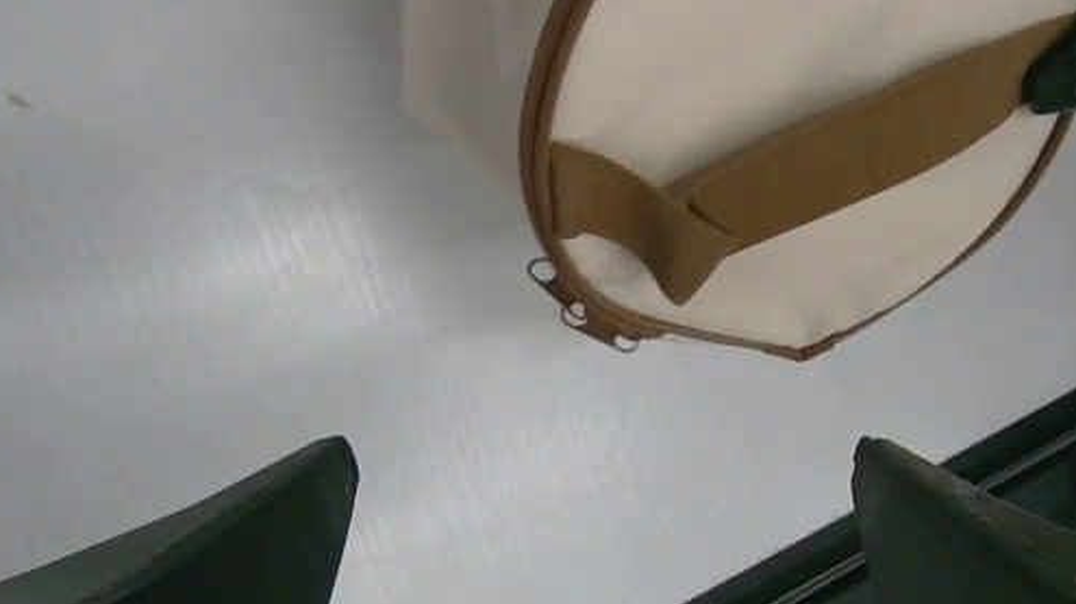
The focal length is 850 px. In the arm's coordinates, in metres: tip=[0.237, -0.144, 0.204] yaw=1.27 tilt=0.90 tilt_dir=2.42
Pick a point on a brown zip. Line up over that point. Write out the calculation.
Brown zip: pixel (540, 105)
Going straight down, the gripper lands at: (358, 386)
Offset right in the image ~ 0.012 m
Offset up in the image ~ 0.075 m
Image right, in the arm's axes = (cos(yaw), sin(yaw)) = (cos(1.27), sin(1.27)) = (0.296, 0.955)
Image up, in the arm's axes = (-sin(yaw), cos(yaw)) = (-0.955, 0.296)
Move = offset right * image right + offset up * image up = 0.012 * (0.296, 0.955) + 0.075 * (-0.955, 0.296) = (-0.068, 0.034) m
Goal = tip + move = (0.237, -0.144) + (-0.068, 0.034) = (0.169, -0.110) m
Distance to move = sqrt((-0.068)**2 + 0.034**2) = 0.076 m
Already lined up (within 0.02 m)? 0.076 >= 0.02, so no
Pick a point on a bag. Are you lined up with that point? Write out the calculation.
Bag: pixel (742, 44)
Going straight down, the gripper lands at: (358, 386)
Offset right in the image ~ 0.060 m
Offset up in the image ~ 0.092 m
Image right, in the arm's axes = (cos(yaw), sin(yaw)) = (cos(1.27), sin(1.27)) = (0.296, 0.955)
Image up, in the arm's axes = (-sin(yaw), cos(yaw)) = (-0.955, 0.296)
Move = offset right * image right + offset up * image up = 0.060 * (0.296, 0.955) + 0.092 * (-0.955, 0.296) = (-0.070, 0.085) m
Goal = tip + move = (0.237, -0.144) + (-0.070, 0.085) = (0.167, -0.059) m
Distance to move = sqrt((-0.070)**2 + 0.085**2) = 0.110 m
Lined up (within 0.02 m)? 0.110 >= 0.02, so no
